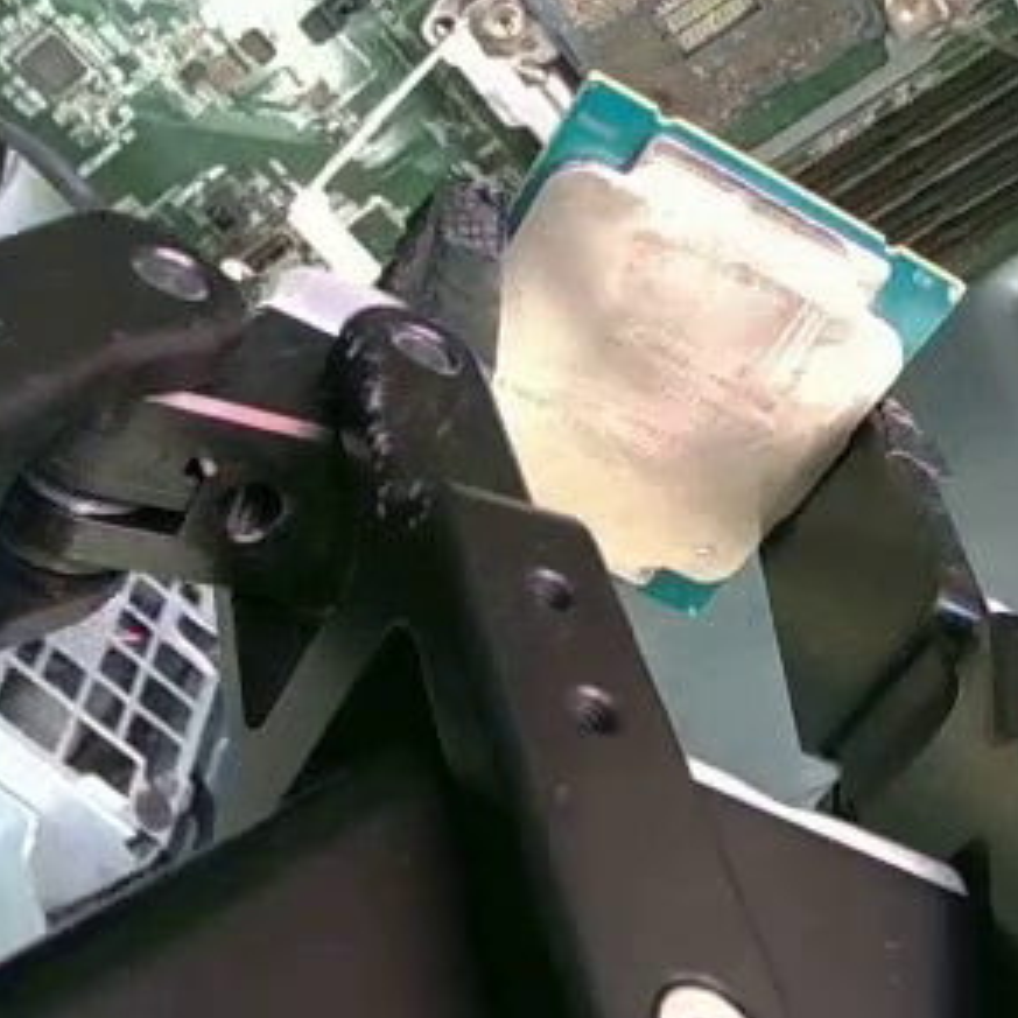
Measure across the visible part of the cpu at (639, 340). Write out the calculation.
Physical size ≈ 4.1 cm
Opposite edges: (504, 262), (834, 453)
Size in the image = sqrt((834 - 504)^2 + (453 - 262)^2) = 381 px
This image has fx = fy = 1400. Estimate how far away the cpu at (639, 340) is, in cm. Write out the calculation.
Distance from the camera = focal length * physical size / size in the image = 1400 * 4.1 / 381 = 15.1 cm
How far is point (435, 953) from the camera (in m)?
0.07
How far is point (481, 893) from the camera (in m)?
0.07
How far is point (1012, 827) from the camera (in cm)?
9.5
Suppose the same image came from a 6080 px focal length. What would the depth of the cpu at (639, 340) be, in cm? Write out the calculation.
Distance from the camera = focal length * physical size / size in the image = 6080 * 4.1 / 381 = 65.4 cm
